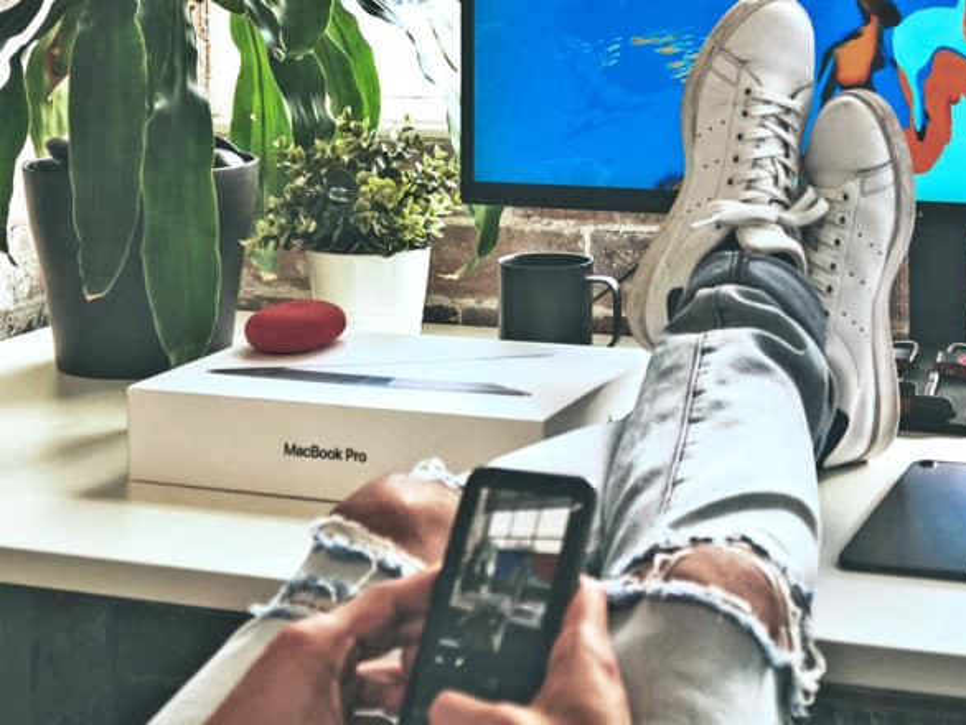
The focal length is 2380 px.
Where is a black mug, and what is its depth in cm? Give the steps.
Pixel: (551, 297)
Endpoints: (498, 292), (620, 307)
Size in the image = sqrt((620 - 498)^2 + (307 - 292)^2) = 123 px
Real size: about 10.7 cm
Depth = focal length * real size / size in the image = 2380 * 10.7 / 123 = 207.0 cm
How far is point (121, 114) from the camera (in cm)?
196.2
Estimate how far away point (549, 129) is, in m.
2.062
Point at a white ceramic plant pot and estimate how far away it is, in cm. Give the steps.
Pixel: (373, 287)
Endpoints: (309, 274), (426, 299)
Size in the image = sqrt((426 - 309)^2 + (299 - 274)^2) = 120 px
Real size: about 11.0 cm
Depth = focal length * real size / size in the image = 2380 * 11.0 / 120 = 218.2 cm
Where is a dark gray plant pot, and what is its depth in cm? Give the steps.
Pixel: (127, 304)
Endpoints: (48, 304), (249, 233)
Size in the image = sqrt((249 - 48)^2 + (304 - 233)^2) = 213 px
Real size: about 18.7 cm
Depth = focal length * real size / size in the image = 2380 * 18.7 / 213 = 208.9 cm
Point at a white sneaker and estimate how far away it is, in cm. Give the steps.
Pixel: (859, 259)
Endpoints: (856, 91), (862, 457)
Size in the image = sqrt((862 - 856)^2 + (457 - 91)^2) = 366 px
Real size: about 29.4 cm
Depth = focal length * real size / size in the image = 2380 * 29.4 / 366 = 191.2 cm
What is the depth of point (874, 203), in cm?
191.4
